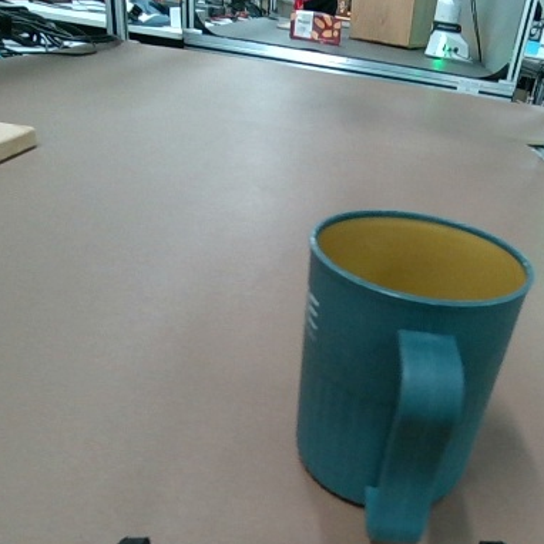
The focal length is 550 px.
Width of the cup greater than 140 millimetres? No.
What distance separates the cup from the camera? 153 millimetres.
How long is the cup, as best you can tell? 116 millimetres.
